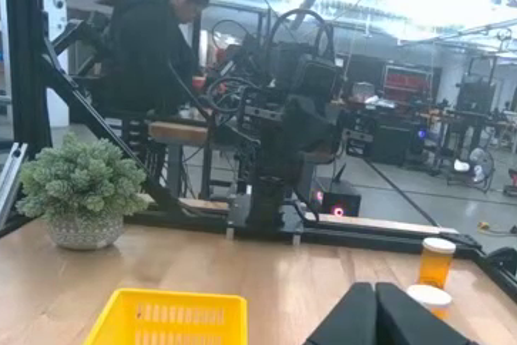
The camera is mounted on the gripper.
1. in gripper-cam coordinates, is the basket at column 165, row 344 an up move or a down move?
Down.
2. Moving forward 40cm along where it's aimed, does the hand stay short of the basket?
No.
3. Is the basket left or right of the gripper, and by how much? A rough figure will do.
Left by 15cm.
